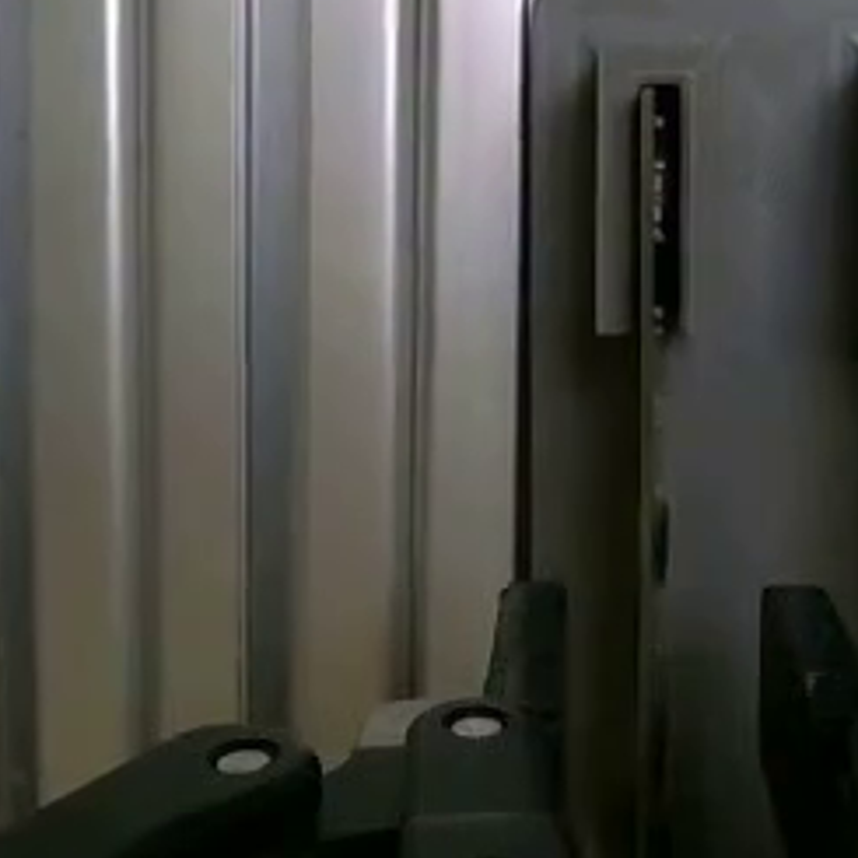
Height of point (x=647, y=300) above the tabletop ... 32mm
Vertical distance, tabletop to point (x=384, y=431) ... 0mm
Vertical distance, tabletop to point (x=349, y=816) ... 98mm
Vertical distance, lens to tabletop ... 196mm
